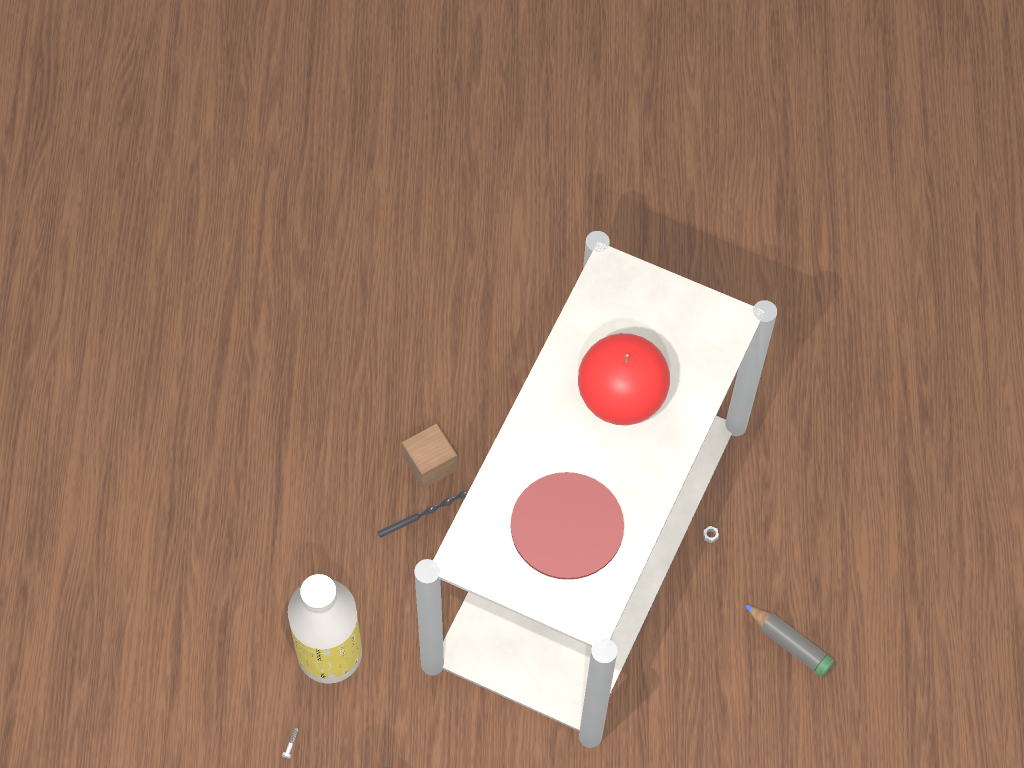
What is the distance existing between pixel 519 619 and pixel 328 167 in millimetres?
511

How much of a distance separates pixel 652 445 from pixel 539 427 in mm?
95

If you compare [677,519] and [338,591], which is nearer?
[338,591]

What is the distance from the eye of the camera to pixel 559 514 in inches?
72.52

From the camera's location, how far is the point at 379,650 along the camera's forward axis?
2.047 metres

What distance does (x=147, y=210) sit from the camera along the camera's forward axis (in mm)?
2236

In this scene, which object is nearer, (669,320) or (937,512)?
(669,320)

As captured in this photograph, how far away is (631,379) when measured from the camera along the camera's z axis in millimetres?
1824

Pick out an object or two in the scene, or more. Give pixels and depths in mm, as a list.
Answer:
- coaster (567, 525): 1838 mm
- cube (429, 455): 2088 mm

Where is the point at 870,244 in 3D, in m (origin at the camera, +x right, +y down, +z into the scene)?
(0.353, -0.137, 2.231)

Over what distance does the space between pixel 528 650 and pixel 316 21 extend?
711 mm

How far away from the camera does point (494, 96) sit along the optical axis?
2297mm

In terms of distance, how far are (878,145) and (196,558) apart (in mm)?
795

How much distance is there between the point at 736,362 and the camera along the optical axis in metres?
1.907

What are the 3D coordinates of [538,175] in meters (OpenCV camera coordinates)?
(0.026, -0.208, 2.259)

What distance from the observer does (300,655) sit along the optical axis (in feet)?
6.537

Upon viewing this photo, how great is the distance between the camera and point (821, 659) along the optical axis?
203.0cm

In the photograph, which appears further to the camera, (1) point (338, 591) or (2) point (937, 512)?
(2) point (937, 512)
